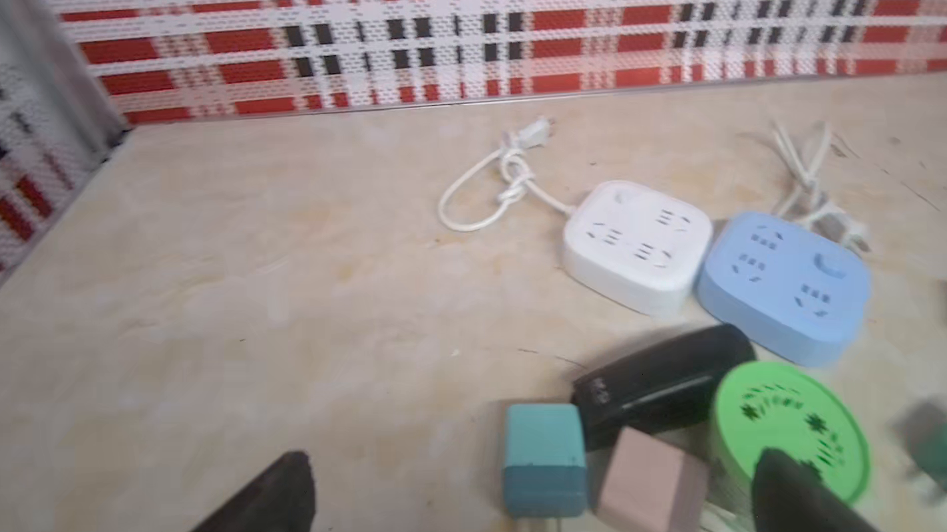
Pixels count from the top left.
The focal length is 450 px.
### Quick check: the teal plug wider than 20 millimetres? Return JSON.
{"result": true}

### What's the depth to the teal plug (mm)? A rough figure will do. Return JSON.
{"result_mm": 225}

